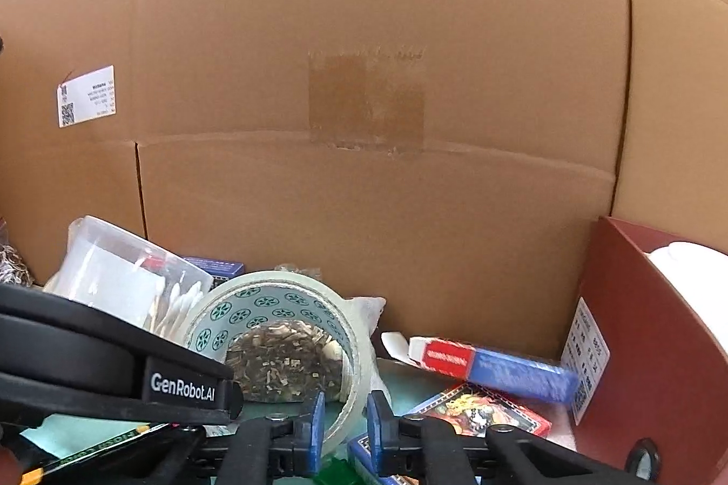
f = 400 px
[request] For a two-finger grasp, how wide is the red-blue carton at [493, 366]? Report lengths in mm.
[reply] 20 mm
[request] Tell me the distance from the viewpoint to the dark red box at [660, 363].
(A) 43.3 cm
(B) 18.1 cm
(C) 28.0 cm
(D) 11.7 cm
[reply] D
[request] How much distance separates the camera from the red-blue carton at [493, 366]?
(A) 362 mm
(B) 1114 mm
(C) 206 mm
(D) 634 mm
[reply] C
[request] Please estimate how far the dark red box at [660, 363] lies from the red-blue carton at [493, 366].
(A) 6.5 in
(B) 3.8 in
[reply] B
